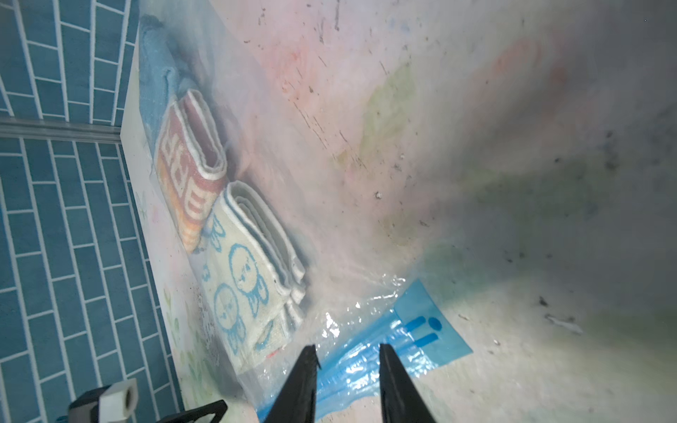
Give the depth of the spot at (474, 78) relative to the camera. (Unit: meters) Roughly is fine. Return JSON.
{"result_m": 0.11}
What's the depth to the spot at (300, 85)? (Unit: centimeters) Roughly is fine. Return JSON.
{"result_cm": 18}
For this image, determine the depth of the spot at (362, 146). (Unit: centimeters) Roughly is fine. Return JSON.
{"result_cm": 15}
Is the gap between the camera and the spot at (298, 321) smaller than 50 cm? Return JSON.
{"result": true}
